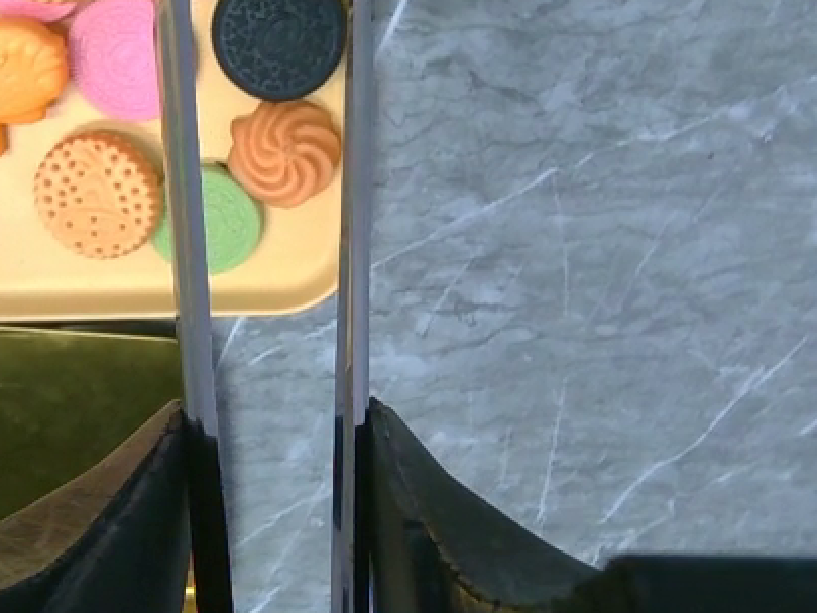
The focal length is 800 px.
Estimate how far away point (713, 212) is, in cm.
32.2
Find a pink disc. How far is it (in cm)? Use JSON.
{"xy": [111, 35], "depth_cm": 27.1}
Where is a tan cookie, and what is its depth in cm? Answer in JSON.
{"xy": [97, 188], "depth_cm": 29.1}
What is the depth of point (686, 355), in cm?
35.8
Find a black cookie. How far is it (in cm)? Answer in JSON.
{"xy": [281, 15], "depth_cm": 26.5}
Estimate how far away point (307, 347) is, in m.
0.349
